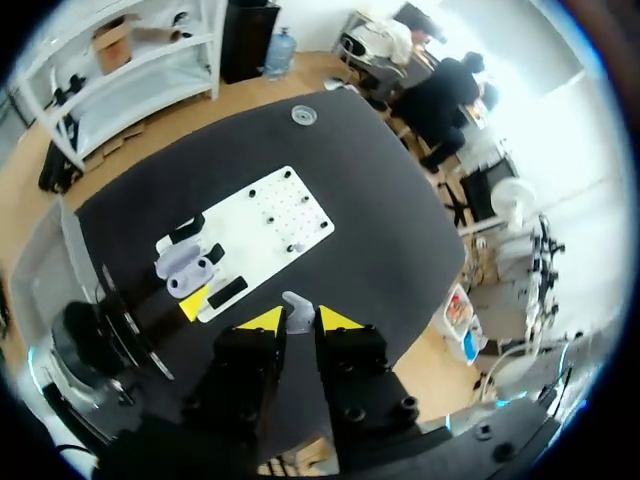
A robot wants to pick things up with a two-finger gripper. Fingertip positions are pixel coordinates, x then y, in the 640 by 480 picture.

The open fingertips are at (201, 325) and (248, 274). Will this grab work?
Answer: No

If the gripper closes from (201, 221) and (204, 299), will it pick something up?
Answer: No

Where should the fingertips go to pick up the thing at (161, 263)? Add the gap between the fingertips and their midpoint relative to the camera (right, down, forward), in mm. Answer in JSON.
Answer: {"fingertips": [[169, 298], [222, 258]], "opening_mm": 71, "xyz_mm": [-111, 45, 185]}

